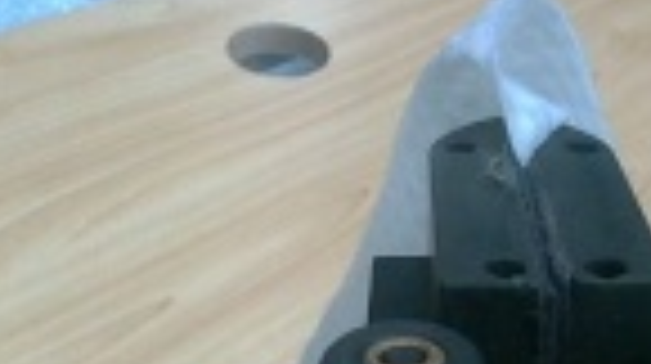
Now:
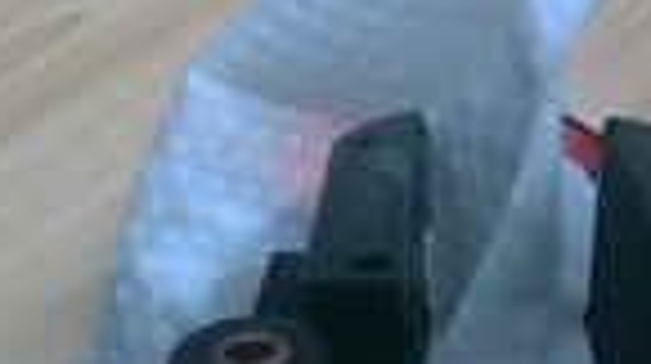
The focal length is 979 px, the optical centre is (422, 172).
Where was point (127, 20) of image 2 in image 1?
[202, 303]
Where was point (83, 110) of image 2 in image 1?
[177, 358]
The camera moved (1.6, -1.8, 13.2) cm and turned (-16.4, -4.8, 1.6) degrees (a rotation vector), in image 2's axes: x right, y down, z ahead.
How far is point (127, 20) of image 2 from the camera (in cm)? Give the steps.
Same point in image 1: (202, 303)
Lens distortion: small
With the camera's turn undone = (202, 303) rotated by (16.4, 4.8, -1.6) degrees = (287, 26)
Disparity in x = 287 - 127 = 160 px
Pixels from centre = 287 - 422 = -135 px
Depth = (focal length · move right - pixels from centre · move ahead) / disparity = (979 · 1.6 - (-135) · 13.2) / 160 = (1566.4 - (-1782)) / 160 = 3348.4 / 160 = 20.9 cm
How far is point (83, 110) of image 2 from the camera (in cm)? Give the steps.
Same point in image 1: (177, 358)
Lens distortion: small
With the camera's turn undone = (177, 358) rotated by (16.4, 4.8, -1.6) degrees = (267, 80)
Disparity in x = 267 - 83 = 184 px
Pixels from centre = 267 - 422 = -155 px
Depth = (focal length · move right - pixels from centre · move ahead) / disparity = (979 · 1.6 - (-155) · 13.2) / 184 = (1566.4 - (-2046)) / 184 = 3612.4 / 184 = 19.6 cm
